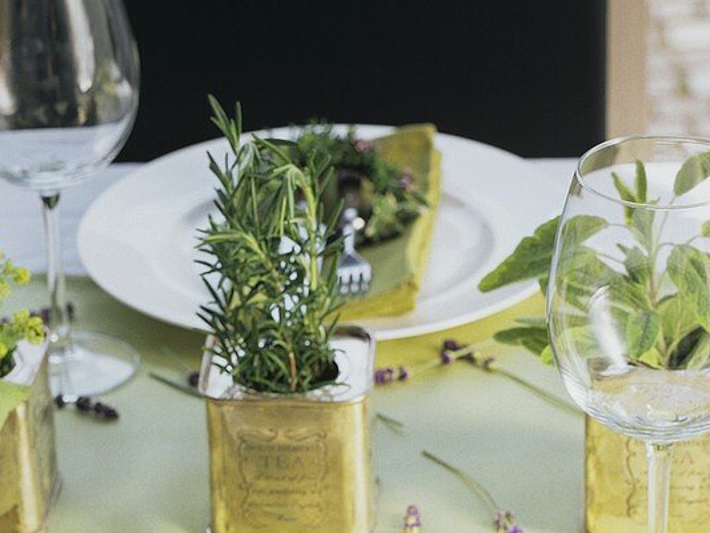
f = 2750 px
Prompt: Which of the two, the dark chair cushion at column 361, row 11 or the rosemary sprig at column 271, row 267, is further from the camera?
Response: dark chair cushion

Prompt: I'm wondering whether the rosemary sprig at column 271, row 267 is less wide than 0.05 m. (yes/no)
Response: No

